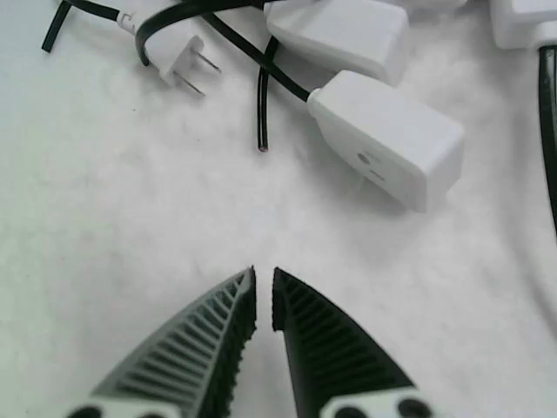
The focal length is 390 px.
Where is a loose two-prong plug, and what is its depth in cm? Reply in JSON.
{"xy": [178, 61], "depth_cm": 16.5}
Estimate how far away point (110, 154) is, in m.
0.166
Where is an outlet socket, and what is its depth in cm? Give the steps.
Location: (387, 139)
Edge pixels: (318, 88), (455, 181)
Size in pixels = sqrt((455 - 318)^2 + (181 - 88)^2) = 166 px
Real size ≈ 5.3 cm
Distance from the camera = focal length * real size / size in pixels = 390 * 5.3 / 166 = 12.5 cm
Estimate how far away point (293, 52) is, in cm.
14.9
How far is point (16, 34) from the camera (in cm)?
19.6
